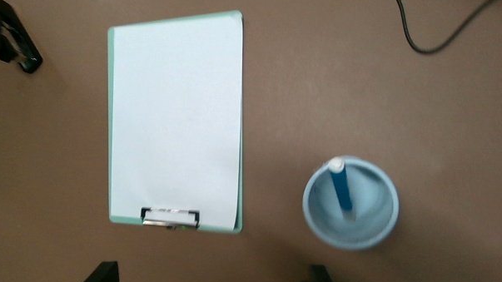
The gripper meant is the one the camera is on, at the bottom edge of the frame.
how far is the blue marker at (341, 185) off the gripper line vertically in the hand cam
Report lengths in millimeters. Just the number. Use signs: + is up.

+9

Along the approach vector, what's the offset from the TCP to the blue marker at (341, 185) (millimeters)? Just the number.

161

Should the TCP slide left or right to align with the blue marker at (341, 185)?

right

